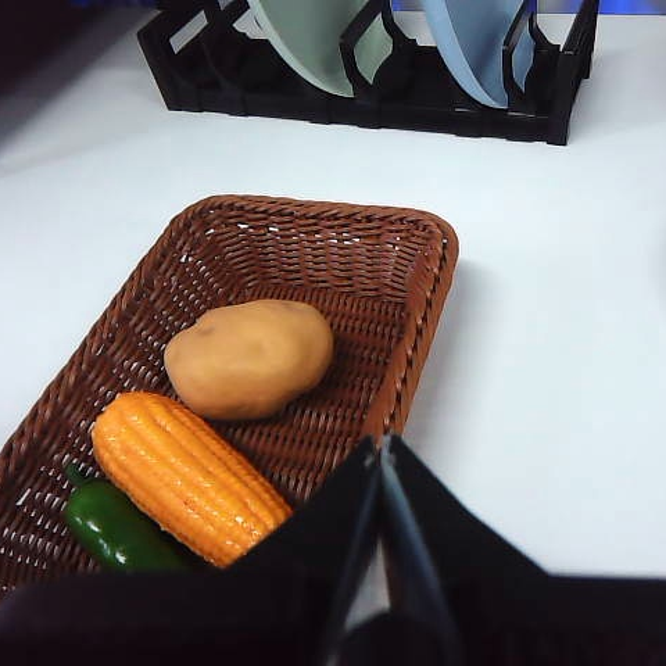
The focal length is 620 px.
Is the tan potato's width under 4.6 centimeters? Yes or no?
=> no
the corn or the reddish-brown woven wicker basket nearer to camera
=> the corn
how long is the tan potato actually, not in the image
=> 8.8 centimeters
